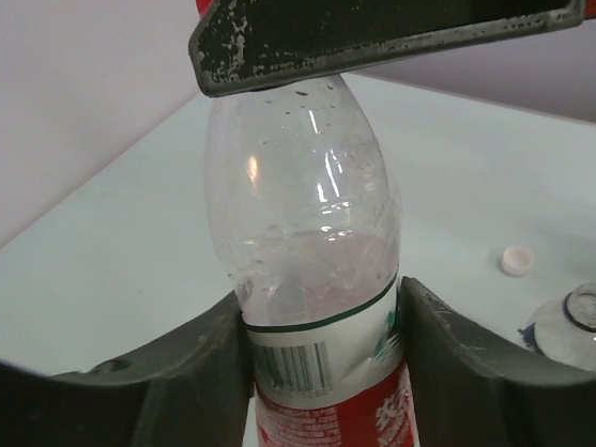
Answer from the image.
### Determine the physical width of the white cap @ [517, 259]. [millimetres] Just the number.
35

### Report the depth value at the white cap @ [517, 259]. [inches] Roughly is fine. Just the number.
18

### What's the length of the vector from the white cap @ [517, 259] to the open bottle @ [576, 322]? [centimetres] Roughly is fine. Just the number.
20

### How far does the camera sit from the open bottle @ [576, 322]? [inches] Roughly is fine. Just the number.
10

